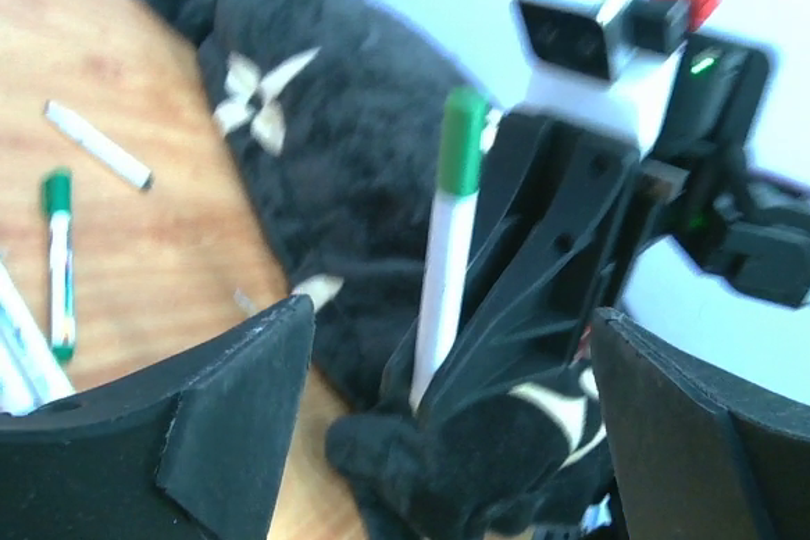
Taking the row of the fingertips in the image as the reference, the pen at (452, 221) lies above it.
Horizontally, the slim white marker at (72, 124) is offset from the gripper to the left.
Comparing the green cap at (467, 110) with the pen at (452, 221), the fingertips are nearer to the pen.
